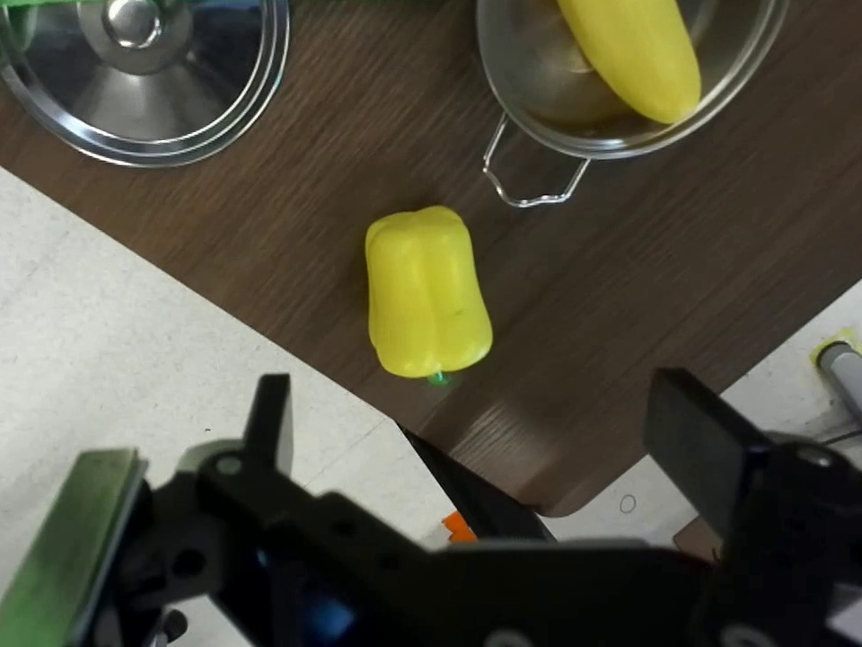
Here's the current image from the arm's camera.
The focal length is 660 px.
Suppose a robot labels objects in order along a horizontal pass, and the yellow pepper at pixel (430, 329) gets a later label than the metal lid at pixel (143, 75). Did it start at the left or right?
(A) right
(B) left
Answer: (B)
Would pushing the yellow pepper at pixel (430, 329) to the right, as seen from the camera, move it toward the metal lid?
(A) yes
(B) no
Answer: (B)
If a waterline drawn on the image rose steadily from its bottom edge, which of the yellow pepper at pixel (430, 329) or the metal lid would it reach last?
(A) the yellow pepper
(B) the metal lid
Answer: (B)
